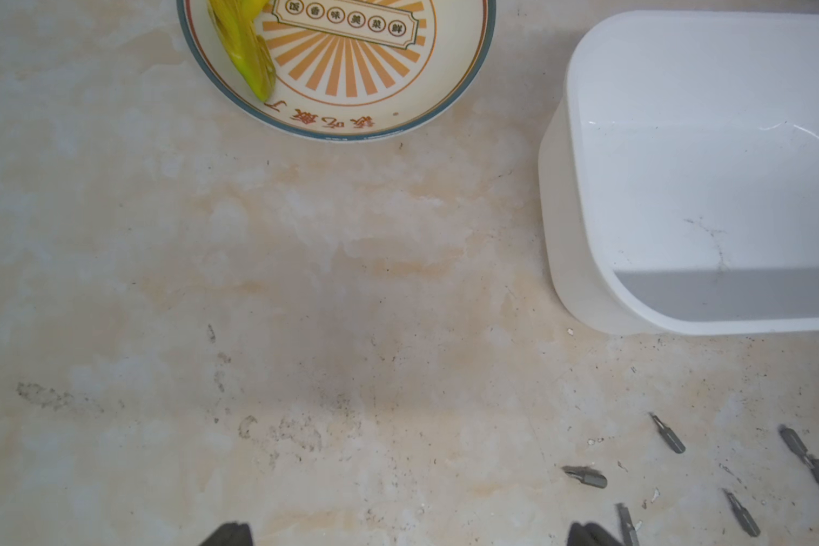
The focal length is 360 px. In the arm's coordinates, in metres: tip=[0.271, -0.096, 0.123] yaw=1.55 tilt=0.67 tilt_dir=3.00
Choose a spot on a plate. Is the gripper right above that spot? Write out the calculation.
Plate: at (377, 50)
Spot straight below the gripper: (374, 457)
Gap right in the picture ~ -0.001 m
Gap up in the picture ~ 0.245 m
Picture right, in the arm's axes = (cos(yaw), sin(yaw)) = (cos(1.55), sin(1.55)) = (0.021, 1.000)
Picture up, in the arm's axes = (-sin(yaw), cos(yaw)) = (-1.000, 0.021)
Move = gap right * picture right + gap up * picture up = -0.001 * (0.021, 1.000) + 0.245 * (-1.000, 0.021) = (-0.245, 0.004) m
Goal = tip + move = (0.271, -0.096) + (-0.245, 0.004) = (0.026, -0.092) m
Length of the move = sqrt((-0.245)**2 + 0.004**2) = 0.245 m
Lined up (within 0.02 m)? 0.245 >= 0.02, so no
